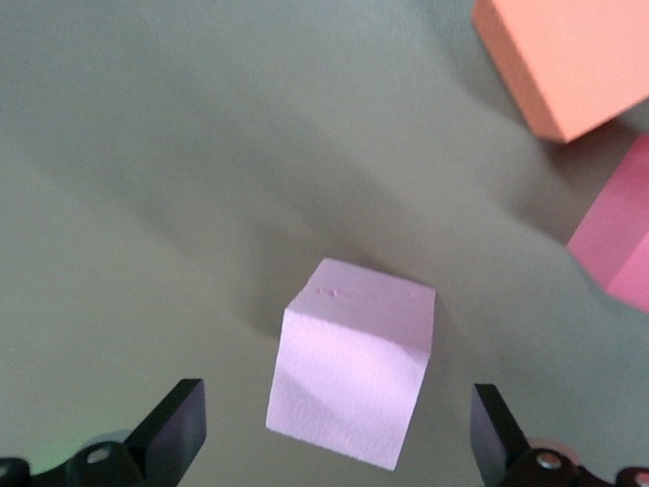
To reach the pink block at pixel (354, 376), the orange block at pixel (609, 31) would have to move horizontally in the image, toward the left.
Vertical direction in the photo, the pink block at pixel (354, 376) to the orange block at pixel (609, 31): up.
